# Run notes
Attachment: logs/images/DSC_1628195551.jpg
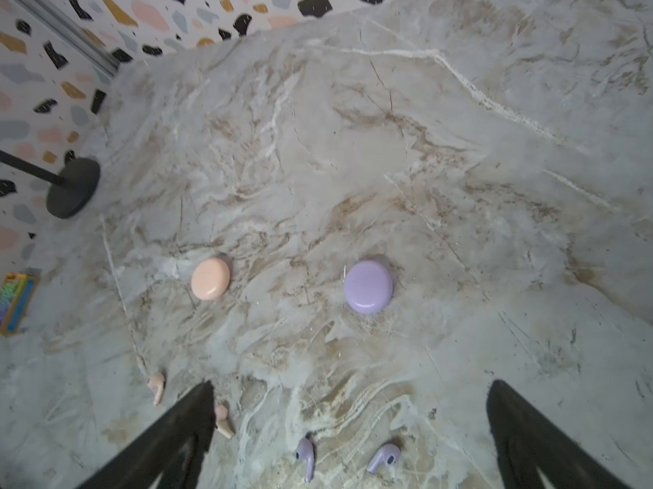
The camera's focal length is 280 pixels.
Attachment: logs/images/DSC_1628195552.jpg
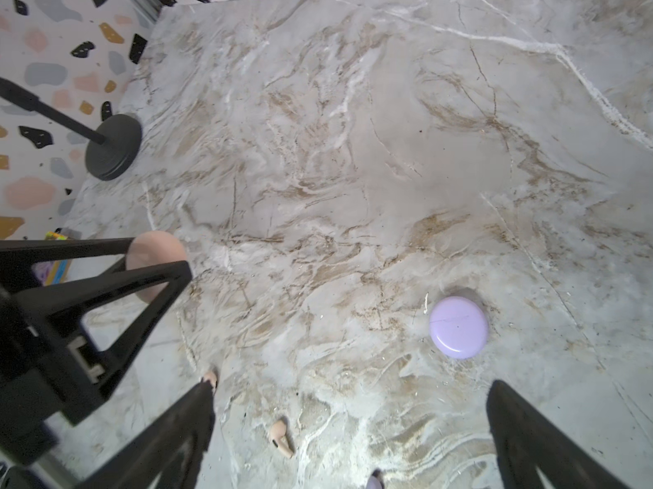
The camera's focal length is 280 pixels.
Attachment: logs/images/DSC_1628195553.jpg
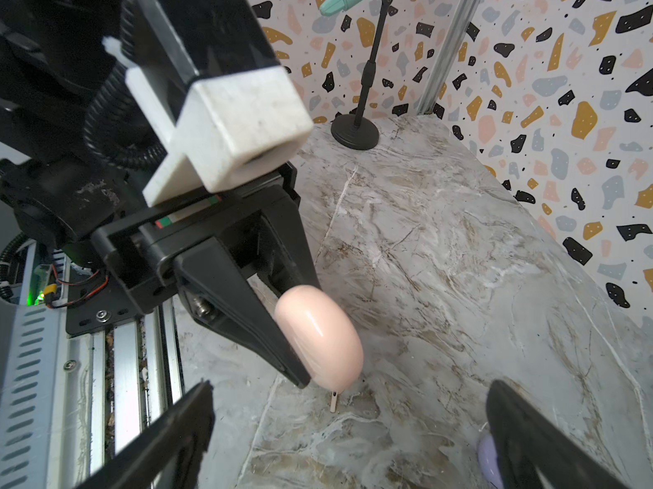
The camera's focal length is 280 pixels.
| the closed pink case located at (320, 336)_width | 2.8 cm |
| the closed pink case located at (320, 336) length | 4.8 cm |
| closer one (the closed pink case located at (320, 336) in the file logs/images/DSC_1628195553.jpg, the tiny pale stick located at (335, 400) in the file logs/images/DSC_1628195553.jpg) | the closed pink case |
